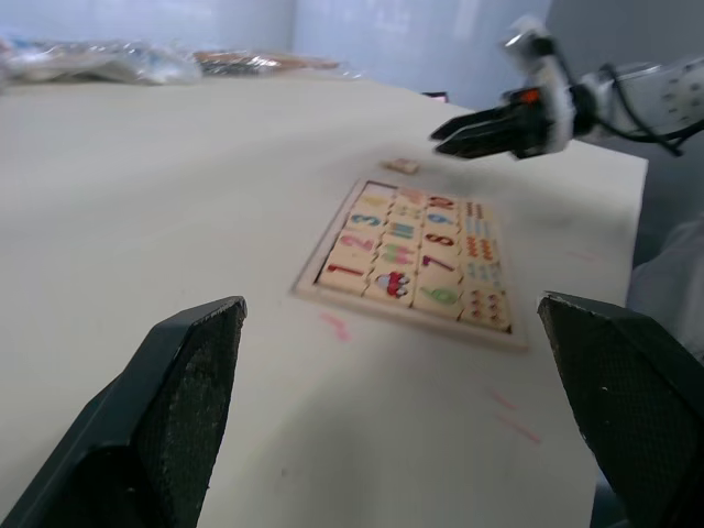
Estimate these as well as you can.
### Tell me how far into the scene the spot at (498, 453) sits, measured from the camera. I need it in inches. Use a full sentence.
The spot at (498, 453) sits 6.8 in from the camera.

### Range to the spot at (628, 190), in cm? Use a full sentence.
The z-distance from the camera to the spot at (628, 190) is 53.1 cm.

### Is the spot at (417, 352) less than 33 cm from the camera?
Yes

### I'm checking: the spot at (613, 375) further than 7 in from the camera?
No

